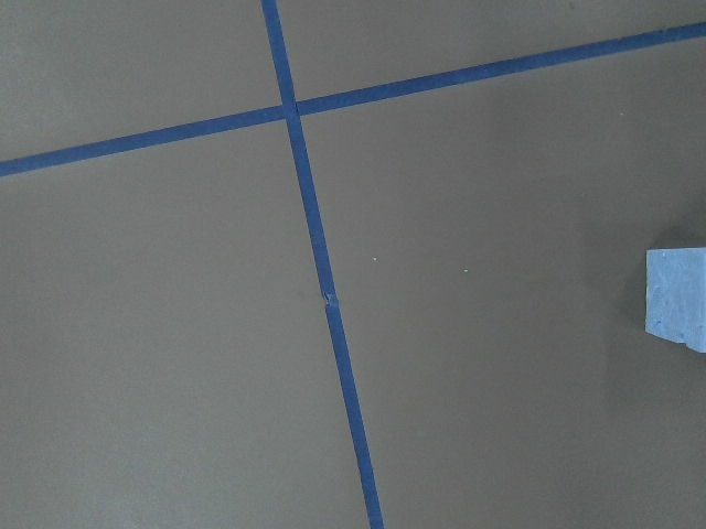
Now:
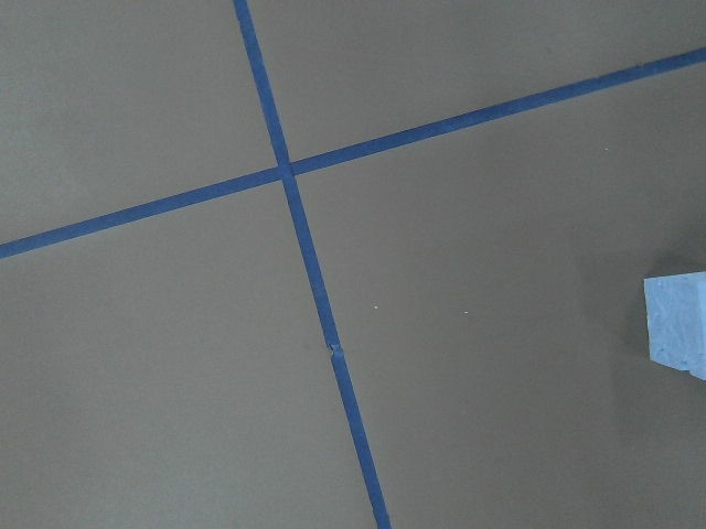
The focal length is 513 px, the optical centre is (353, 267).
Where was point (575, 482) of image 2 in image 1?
[559, 447]
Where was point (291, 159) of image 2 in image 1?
[297, 98]
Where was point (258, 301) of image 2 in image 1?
[254, 244]
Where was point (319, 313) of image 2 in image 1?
[315, 261]
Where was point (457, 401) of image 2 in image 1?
[448, 360]
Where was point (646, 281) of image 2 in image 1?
[650, 252]
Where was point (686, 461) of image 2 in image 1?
[670, 433]
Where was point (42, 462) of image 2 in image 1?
[20, 394]
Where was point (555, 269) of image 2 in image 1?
[559, 233]
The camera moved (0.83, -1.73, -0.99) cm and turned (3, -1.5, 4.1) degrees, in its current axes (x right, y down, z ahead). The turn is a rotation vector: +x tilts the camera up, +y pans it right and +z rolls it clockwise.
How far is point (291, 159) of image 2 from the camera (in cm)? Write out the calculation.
In image 1: (297, 98)
Lens distortion: small
Corrected for the turn = (297, 98) rotated by (-3, 1.5, -4.1) degrees = (301, 132)
Parallax in y = 132 - 159 = -27 px
Pixels from centre = 132 - 267 = -135 px
Depth = (focal length * move down - pixels from centre * move ahead) / parallax = (513 * (-1.73) - (-135) * (-0.99)) / (-27) = (-887.49 - 133.65) / (-27) = -1021.14 / (-27) = 37.8 cm
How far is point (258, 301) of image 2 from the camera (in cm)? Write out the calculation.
In image 1: (254, 244)
Lens distortion: small
Corrected for the turn = (254, 244) rotated by (-3, 1.5, -4.1) degrees = (267, 278)
Parallax in y = 278 - 301 = -23 px
Pixels from centre = 278 - 267 = 11 px
Depth = (focal length * move down - pixels from centre * move ahead) / parallax = (513 * (-1.73) - 11 * (-0.99)) / (-23) = (-887.49 - (-10.89)) / (-23) = -876.6 / (-23) = 38.1 cm
